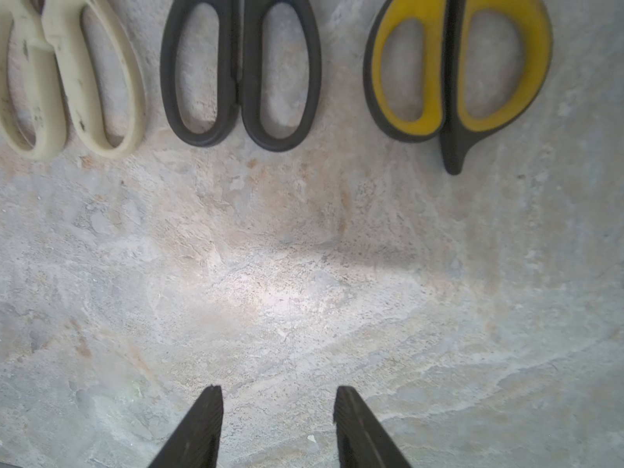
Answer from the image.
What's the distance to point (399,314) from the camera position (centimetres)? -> 15.2cm.
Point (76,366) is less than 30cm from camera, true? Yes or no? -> Yes.
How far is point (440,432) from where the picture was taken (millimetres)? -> 172mm.
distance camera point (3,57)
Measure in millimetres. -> 119mm.
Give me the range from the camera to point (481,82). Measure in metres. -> 0.123m.
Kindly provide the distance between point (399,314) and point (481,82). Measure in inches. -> 4.3in.
